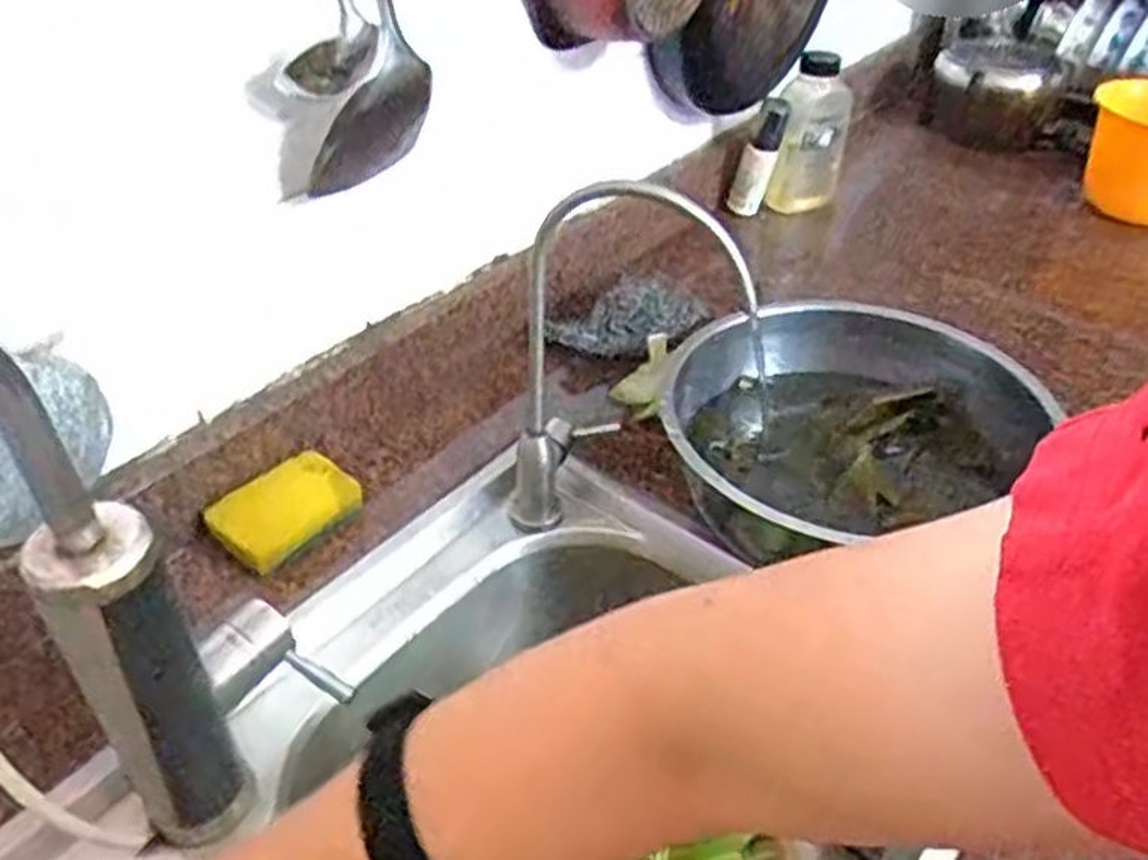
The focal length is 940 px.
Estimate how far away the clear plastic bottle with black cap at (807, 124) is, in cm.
99.0
